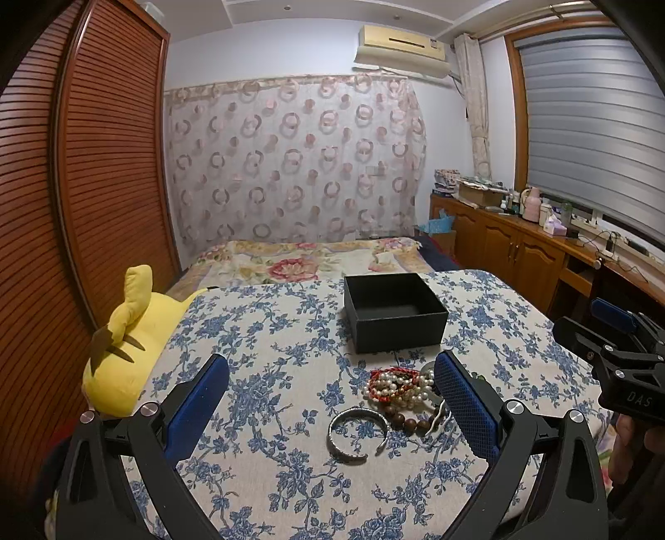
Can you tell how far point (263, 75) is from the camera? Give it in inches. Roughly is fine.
62 in
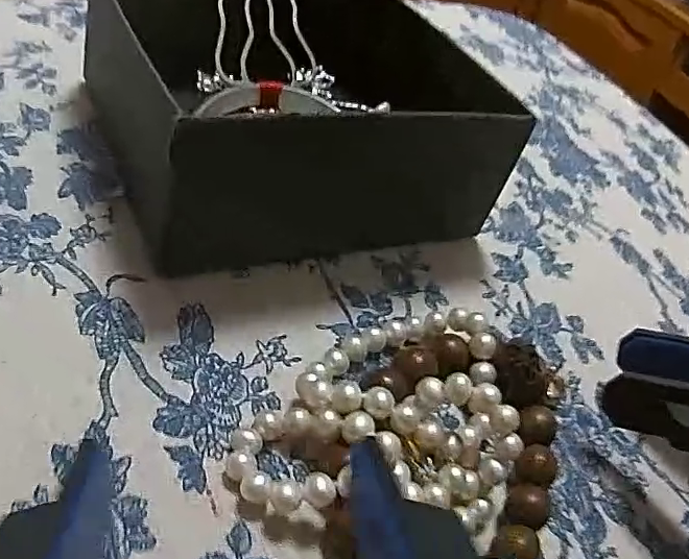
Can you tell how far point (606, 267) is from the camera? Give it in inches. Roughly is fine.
10 in
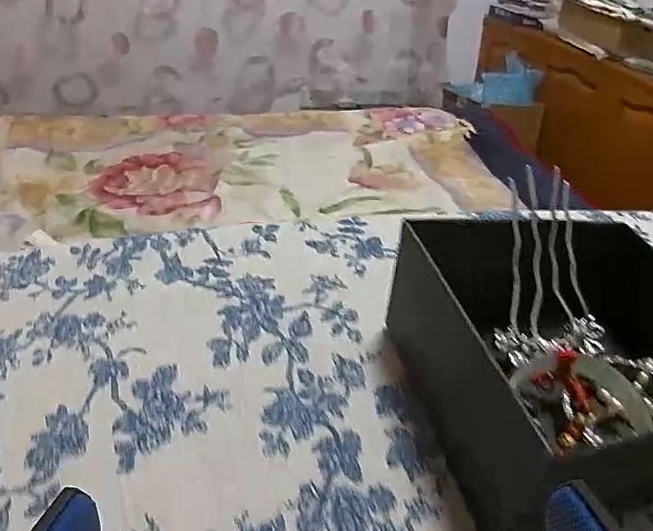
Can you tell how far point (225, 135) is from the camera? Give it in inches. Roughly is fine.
49 in
